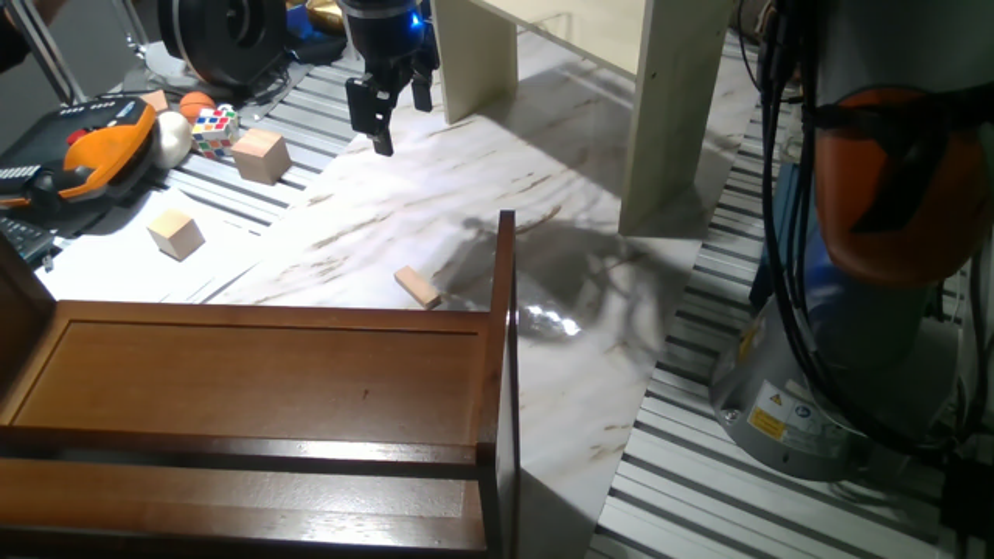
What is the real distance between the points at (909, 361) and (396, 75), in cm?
57.8
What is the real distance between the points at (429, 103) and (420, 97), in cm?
1.3
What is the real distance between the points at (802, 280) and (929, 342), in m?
0.126
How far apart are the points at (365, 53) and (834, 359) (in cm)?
54.8
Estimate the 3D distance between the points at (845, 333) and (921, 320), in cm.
6.9
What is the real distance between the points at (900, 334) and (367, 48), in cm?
58.1
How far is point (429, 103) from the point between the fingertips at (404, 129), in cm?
4.6
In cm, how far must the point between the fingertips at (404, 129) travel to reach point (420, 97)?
4.7
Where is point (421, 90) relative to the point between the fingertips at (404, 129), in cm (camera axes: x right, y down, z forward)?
2.0, -4.7, 0.4
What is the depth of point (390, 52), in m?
0.727
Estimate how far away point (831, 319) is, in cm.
66.4
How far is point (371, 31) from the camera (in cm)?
71.2
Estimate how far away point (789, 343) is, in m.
0.690
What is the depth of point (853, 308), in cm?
66.0
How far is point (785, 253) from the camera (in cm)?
71.5
